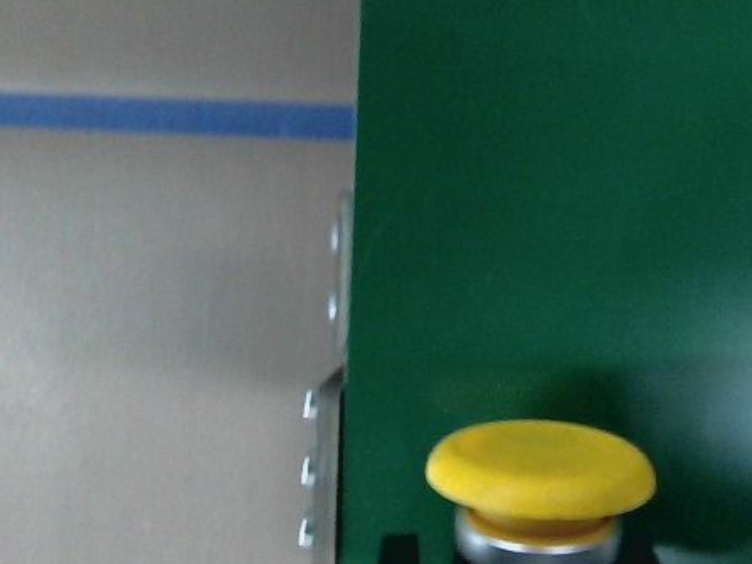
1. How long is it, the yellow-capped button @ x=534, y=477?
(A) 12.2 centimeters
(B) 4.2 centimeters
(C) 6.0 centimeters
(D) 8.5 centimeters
(B) 4.2 centimeters
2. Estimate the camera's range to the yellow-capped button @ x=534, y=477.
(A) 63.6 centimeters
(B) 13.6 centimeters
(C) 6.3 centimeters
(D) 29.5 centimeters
(B) 13.6 centimeters
